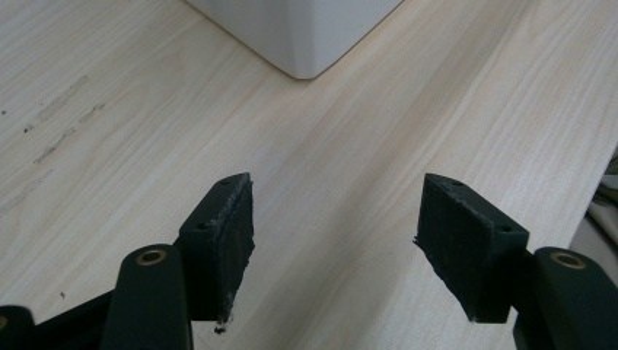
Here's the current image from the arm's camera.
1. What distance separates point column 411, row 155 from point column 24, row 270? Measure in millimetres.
216 millimetres
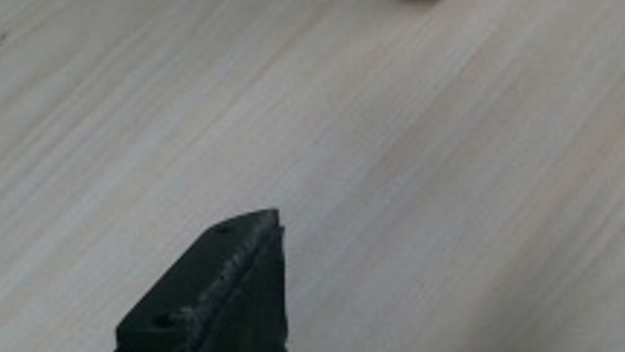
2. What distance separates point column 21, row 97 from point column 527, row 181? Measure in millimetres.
148 millimetres
